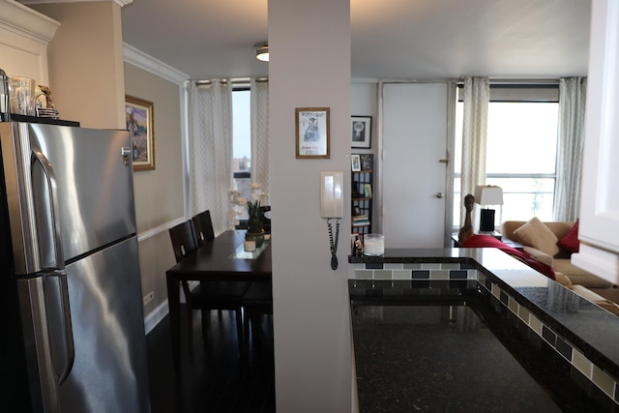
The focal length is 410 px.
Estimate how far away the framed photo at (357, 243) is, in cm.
201.2
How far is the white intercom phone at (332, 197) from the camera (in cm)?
190.4
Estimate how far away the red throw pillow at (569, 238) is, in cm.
430.9
